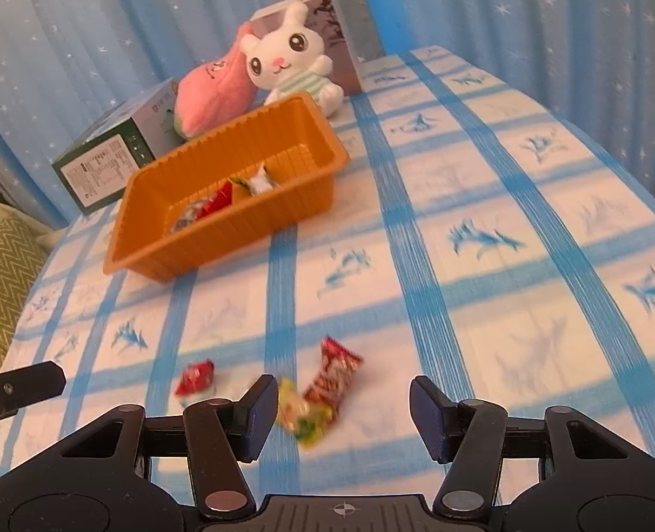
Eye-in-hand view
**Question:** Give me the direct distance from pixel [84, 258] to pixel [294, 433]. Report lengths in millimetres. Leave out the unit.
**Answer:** 485

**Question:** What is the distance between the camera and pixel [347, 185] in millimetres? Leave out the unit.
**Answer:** 437

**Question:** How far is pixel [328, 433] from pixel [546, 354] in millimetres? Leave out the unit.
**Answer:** 150

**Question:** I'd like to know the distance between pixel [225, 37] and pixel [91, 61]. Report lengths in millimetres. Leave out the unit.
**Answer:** 386

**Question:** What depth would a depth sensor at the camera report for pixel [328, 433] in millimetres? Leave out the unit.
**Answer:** 244

